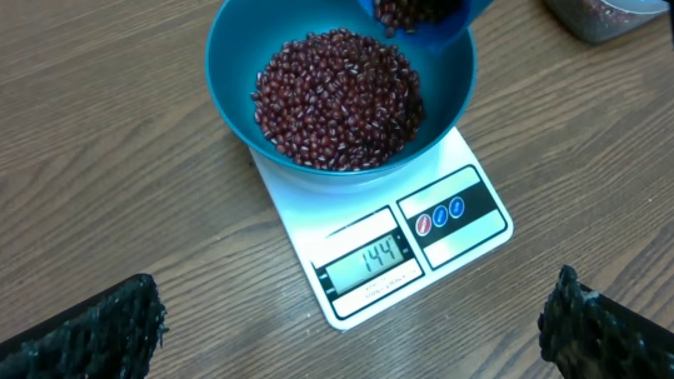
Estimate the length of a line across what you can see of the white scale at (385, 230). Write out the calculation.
Real size ≈ 14.9 cm
Edges: (293, 243), (474, 157)
Size in pixels = √((474 - 293)² + (243 - 157)²) = 200 px
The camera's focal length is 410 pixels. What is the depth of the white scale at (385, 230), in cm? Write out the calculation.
Depth = focal length · real size / size in pixels = 410 · 14.9 / 200 = 30.5 cm
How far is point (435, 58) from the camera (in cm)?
29.7
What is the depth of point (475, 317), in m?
0.29
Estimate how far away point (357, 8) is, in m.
0.31
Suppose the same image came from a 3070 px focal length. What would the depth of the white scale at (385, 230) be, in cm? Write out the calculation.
Depth = focal length · real size / size in pixels = 3070 · 14.9 / 200 = 228.7 cm
